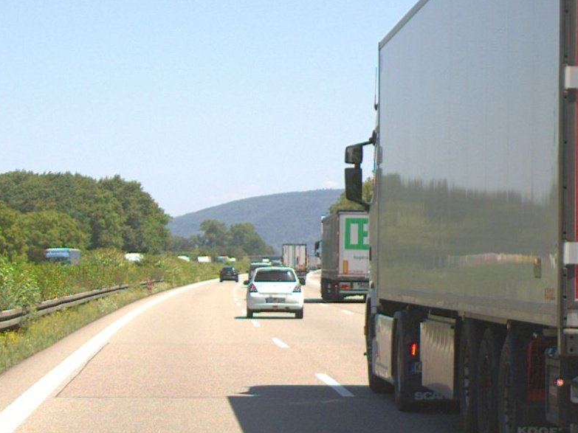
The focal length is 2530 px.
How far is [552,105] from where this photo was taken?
16.7 m

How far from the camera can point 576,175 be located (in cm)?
1555

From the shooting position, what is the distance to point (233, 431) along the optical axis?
23.0 meters

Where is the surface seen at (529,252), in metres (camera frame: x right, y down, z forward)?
(1.68, 0.25, 17.80)

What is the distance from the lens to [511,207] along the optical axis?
61.5ft

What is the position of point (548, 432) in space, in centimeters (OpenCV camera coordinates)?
(179, 148, 1747)

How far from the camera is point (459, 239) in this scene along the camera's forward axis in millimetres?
22557

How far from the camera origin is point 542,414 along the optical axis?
17.6 metres

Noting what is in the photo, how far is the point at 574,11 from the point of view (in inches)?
622

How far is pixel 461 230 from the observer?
73.0 ft

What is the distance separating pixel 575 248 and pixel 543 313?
162cm

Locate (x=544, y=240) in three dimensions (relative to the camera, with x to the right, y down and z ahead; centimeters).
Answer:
(170, 16, 1697)

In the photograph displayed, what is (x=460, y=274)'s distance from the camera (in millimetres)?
22367
